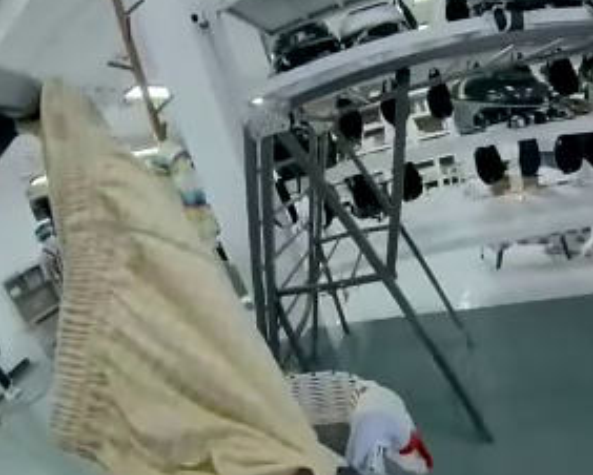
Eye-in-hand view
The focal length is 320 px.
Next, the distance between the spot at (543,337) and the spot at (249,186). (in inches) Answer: 45.0 inches.
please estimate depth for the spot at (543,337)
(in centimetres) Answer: 94.4 centimetres.
